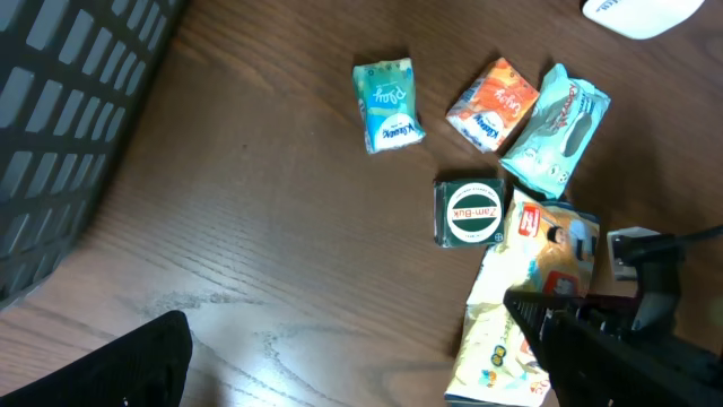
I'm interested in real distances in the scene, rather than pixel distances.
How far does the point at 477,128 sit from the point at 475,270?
14.3 cm

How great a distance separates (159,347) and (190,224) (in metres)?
0.26

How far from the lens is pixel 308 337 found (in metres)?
0.35

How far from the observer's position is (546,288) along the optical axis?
36.5cm

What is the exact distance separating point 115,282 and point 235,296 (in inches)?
3.96

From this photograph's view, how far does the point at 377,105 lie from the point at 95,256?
0.894ft

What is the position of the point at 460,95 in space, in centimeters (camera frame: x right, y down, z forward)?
(9.4, -10.7, 35.9)

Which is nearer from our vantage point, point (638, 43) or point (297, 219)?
point (297, 219)

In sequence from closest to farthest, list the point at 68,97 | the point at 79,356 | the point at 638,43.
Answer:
the point at 68,97 < the point at 79,356 < the point at 638,43

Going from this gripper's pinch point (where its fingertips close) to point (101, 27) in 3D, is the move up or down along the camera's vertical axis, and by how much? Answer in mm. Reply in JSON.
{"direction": "up", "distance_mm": 127}

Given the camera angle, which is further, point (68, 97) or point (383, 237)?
point (383, 237)

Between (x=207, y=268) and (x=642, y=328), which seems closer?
(x=642, y=328)

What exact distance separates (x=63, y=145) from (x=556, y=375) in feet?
0.84

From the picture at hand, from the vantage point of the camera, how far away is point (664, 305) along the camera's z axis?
270 mm

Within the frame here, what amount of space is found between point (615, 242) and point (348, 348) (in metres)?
0.25

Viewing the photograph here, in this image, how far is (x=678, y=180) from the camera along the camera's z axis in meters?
0.41

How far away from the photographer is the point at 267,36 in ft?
1.06

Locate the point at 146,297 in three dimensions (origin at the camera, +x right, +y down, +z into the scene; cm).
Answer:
(-19.2, 8.2, 31.9)

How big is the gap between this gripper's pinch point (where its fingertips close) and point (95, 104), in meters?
0.22

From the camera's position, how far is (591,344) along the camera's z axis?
7.5 centimetres

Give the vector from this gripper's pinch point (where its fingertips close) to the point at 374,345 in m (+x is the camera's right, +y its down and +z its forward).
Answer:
(0.010, 0.105, 0.265)

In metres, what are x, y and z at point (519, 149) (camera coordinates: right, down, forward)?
(0.145, -0.051, 0.345)

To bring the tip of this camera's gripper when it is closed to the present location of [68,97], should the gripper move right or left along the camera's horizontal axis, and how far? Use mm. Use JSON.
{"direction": "left", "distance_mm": 153}

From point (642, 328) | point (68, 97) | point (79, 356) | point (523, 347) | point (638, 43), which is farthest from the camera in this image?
point (638, 43)

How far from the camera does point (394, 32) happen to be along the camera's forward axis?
0.34 meters

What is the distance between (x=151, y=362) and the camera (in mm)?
82

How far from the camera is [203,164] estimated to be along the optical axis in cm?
32.1
